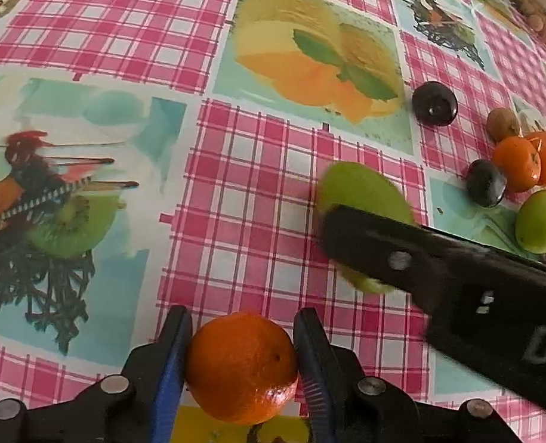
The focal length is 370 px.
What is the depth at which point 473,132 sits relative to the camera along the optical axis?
22.6 centimetres

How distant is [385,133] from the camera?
0.19 meters

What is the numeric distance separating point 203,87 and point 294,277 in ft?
0.32

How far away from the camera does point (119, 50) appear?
15.7cm

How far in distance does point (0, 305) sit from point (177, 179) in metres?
0.09

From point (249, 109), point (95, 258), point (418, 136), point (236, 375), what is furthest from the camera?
point (418, 136)

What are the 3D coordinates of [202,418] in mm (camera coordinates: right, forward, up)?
(-24, 115, -70)

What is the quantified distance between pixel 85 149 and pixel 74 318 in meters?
0.07

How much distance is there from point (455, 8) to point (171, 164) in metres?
0.34

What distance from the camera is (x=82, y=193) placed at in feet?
0.42

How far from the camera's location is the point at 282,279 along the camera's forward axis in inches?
5.64

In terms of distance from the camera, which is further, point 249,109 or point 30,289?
point 249,109

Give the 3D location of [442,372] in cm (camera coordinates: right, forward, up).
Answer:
(8.2, 15.1, -7.1)

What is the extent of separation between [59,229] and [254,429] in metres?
0.10

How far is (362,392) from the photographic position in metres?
0.08

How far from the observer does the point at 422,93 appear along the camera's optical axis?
194 millimetres

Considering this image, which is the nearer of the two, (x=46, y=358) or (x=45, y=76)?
(x=46, y=358)

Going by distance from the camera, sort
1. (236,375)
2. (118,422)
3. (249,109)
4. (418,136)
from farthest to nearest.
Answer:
(418,136)
(249,109)
(236,375)
(118,422)

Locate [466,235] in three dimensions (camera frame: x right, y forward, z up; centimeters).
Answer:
(11.0, 18.6, -0.8)

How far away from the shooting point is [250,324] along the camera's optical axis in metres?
0.11

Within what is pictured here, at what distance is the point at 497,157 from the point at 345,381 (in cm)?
19.2

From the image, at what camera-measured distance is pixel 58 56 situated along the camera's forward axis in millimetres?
146
